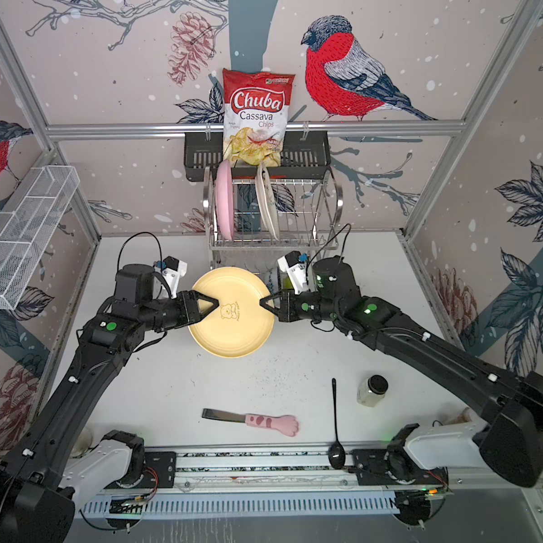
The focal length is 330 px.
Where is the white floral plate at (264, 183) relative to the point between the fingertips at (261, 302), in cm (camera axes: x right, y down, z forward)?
1.7, -30.0, 9.8
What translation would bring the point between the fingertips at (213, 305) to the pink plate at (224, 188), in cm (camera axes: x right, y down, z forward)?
2.5, -25.7, -2.0
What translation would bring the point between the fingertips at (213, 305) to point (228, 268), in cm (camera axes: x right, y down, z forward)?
3.4, -8.3, 1.9
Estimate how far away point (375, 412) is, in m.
0.829
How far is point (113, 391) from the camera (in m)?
0.869
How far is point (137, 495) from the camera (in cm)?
71.9
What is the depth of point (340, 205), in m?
0.765
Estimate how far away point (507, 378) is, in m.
0.440
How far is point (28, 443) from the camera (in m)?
0.407
